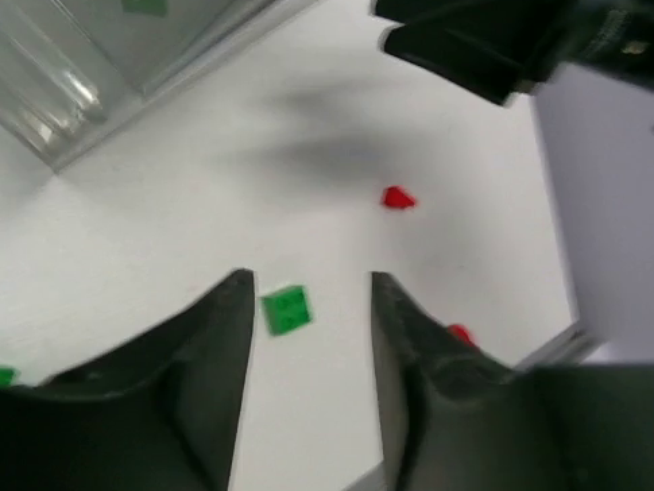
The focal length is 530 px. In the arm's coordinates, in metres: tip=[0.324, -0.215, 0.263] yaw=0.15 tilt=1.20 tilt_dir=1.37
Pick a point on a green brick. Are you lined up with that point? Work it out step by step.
Green brick: pixel (287, 312)
Going straight down, the gripper lands at: (68, 301)
Offset right in the picture ≈ 0.160 m
Offset up in the picture ≈ -0.005 m
Picture right, in the arm's axes = (cos(yaw), sin(yaw)) = (cos(0.15), sin(0.15)) = (0.989, 0.149)
Picture up, in the arm's axes = (-sin(yaw), cos(yaw)) = (-0.149, 0.989)
Move = offset right × picture right + offset up × picture up = 0.160 × (0.989, 0.149) + (-0.005) × (-0.149, 0.989) = (0.159, 0.019) m
Target = tip + move = (0.324, -0.215) + (0.159, 0.019) = (0.483, -0.196) m
Length of the move = √(0.159² + 0.019²) = 0.160 m
Lined up (within 0.02 m)? 0.160 ≥ 0.02, so no
